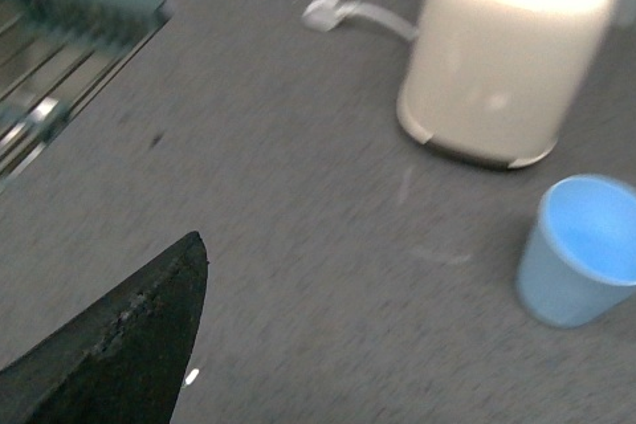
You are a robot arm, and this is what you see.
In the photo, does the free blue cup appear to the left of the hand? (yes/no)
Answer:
No.
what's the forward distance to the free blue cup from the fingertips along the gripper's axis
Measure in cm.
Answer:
Something like 20.8 centimetres.
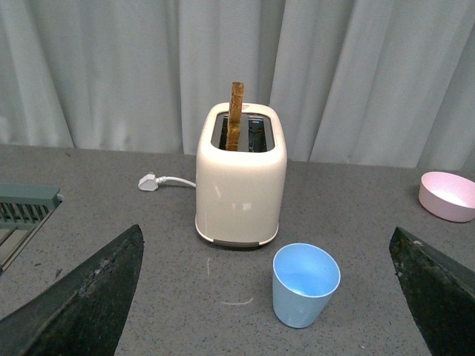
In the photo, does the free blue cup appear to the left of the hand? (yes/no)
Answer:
No.
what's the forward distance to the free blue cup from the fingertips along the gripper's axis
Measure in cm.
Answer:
Something like 19.6 centimetres.
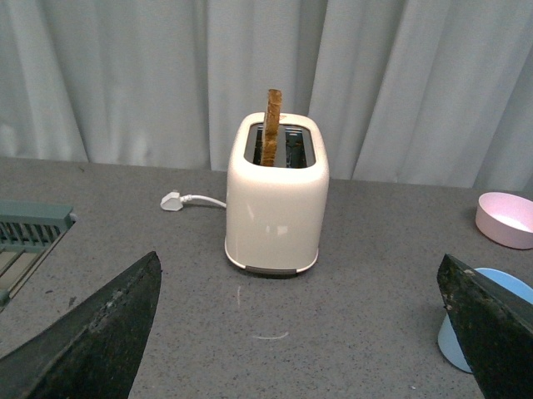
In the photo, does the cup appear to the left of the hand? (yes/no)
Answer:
No.
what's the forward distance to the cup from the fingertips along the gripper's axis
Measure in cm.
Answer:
Something like 19.6 centimetres.
